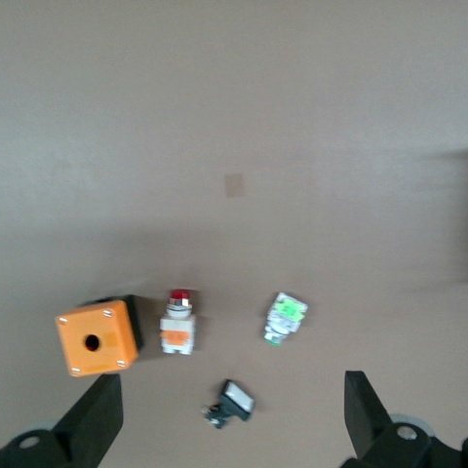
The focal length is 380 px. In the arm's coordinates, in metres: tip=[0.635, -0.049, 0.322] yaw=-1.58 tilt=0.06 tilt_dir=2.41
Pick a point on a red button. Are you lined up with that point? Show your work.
Red button: at (178, 328)
Going straight down, the gripper lands at: (262, 252)
Error right in the image ≈ -0.107 m
Error up in the image ≈ -0.091 m
Image right, in the arm's axes = (cos(yaw), sin(yaw)) = (cos(-1.58), sin(-1.58)) = (-0.009, -1.000)
Image up, in the arm's axes = (-sin(yaw), cos(yaw)) = (1.000, -0.009)
Move = error right × image right + error up × image up = -0.107 × (-0.009, -1.000) + (-0.091) × (1.000, -0.009) = (-0.090, 0.108) m
New position = tip + move = (0.635, -0.049) + (-0.090, 0.108) = (0.545, 0.059) m
Length of the move = √((-0.090)² + 0.108²) = 0.141 m
Lined up (within 0.02 m)? 0.141 ≥ 0.02, so no
